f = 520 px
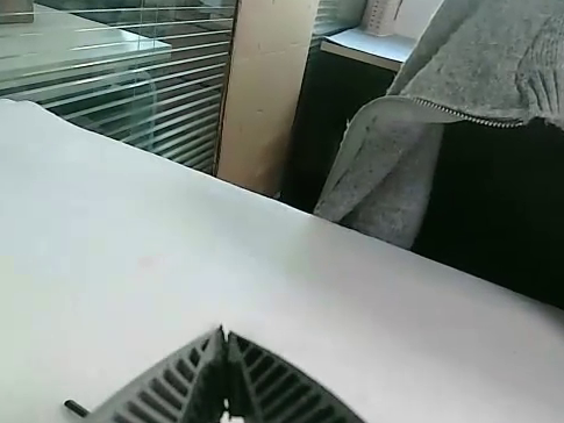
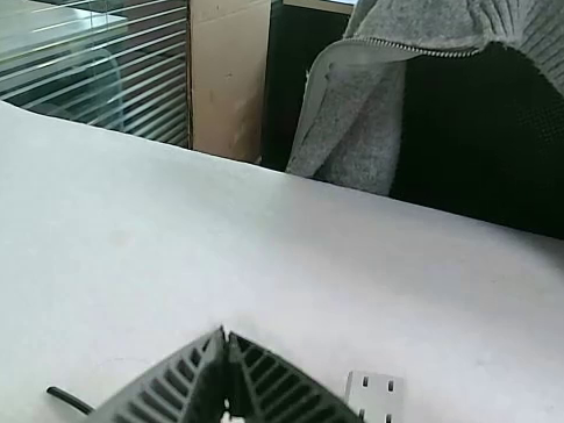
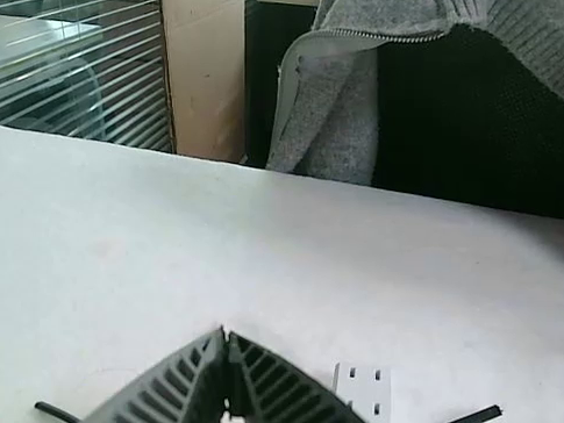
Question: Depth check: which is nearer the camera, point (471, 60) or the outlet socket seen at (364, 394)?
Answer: outlet socket seen at (364, 394)

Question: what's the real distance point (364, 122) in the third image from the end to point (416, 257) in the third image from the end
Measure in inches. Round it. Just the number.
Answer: 5

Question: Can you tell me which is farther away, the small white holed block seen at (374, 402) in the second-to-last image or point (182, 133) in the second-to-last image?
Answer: point (182, 133) in the second-to-last image

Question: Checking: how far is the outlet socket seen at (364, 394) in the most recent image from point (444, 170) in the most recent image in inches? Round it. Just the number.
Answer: 12

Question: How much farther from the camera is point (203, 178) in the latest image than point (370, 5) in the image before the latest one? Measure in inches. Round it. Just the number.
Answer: 3

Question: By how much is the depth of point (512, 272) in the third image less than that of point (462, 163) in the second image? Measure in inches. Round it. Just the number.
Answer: 4

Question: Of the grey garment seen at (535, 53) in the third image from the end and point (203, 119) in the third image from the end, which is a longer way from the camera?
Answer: point (203, 119) in the third image from the end

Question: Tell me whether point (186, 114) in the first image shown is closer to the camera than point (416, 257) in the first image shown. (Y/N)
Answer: N

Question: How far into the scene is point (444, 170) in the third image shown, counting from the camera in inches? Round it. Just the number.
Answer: 20

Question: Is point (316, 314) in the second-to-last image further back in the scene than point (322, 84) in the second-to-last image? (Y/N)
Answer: N

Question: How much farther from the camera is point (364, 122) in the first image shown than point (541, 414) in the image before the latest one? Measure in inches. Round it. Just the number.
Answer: 6

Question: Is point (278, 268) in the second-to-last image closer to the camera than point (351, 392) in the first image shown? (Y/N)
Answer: N

